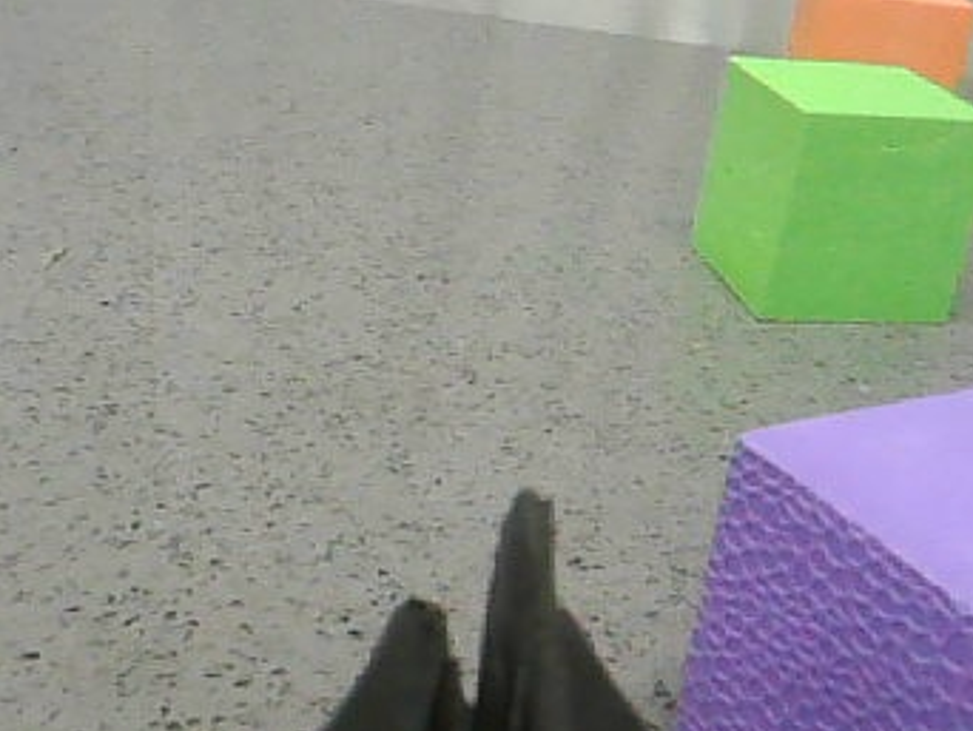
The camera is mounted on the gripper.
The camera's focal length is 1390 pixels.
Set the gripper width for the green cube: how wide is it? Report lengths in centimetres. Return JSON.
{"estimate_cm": 7.8}

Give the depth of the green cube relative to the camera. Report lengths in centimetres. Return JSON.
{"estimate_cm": 38.5}

